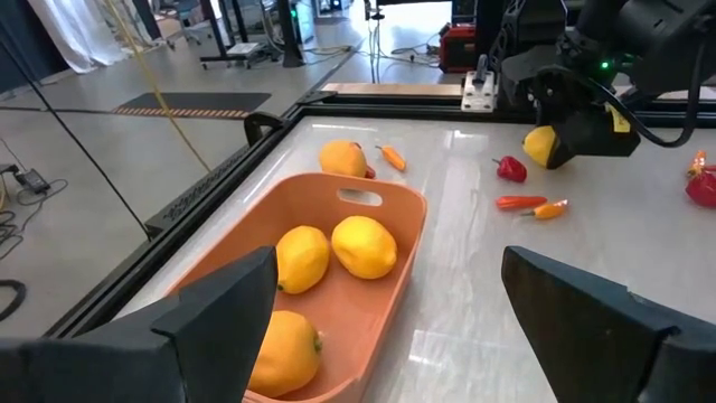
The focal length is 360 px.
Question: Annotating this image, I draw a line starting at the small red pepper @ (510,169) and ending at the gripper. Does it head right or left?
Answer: left

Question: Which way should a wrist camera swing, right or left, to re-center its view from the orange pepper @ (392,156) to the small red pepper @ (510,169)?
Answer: right

